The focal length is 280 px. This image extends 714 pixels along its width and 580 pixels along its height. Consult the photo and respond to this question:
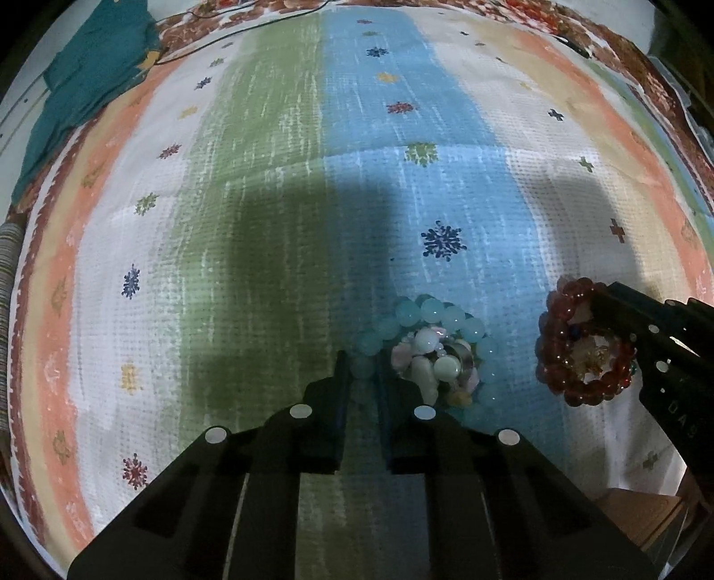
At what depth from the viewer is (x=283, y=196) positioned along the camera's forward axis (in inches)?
5.59

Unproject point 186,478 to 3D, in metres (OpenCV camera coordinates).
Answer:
(-0.043, 0.045, 0.045)

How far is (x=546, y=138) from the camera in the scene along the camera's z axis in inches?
5.96

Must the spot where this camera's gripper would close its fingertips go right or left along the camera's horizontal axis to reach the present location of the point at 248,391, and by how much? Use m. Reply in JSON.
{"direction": "left", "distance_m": 0.050}

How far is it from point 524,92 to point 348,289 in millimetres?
251

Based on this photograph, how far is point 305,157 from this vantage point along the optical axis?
0.493 feet

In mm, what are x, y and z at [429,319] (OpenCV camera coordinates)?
(31, 11, 121)

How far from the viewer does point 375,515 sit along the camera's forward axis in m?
0.092

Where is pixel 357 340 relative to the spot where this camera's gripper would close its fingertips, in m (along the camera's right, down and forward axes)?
(-0.002, -0.014, -0.011)

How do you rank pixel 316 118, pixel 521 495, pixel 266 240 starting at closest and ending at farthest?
pixel 521 495, pixel 266 240, pixel 316 118

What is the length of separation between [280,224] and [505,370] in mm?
134

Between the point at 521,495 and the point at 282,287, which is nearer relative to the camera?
the point at 521,495

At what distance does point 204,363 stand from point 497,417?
5.55 inches

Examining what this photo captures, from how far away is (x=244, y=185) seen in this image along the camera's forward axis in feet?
0.476

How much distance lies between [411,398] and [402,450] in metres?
0.024

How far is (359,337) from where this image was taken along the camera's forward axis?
119 millimetres

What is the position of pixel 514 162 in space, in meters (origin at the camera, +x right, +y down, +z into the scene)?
(0.099, -0.086, 0.144)

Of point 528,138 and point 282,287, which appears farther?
point 528,138

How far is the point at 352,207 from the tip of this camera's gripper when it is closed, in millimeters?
81

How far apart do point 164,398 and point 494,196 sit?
0.691ft

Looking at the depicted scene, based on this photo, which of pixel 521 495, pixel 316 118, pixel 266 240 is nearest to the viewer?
pixel 521 495

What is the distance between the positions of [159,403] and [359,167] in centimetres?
17.1

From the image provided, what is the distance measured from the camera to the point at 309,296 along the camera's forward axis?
12.5 cm

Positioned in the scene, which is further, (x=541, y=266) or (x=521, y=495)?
(x=541, y=266)

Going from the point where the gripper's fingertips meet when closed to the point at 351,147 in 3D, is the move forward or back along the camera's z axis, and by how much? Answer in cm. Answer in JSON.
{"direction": "forward", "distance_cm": 2.1}

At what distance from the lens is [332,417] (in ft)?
0.248

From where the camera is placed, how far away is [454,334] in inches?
4.68
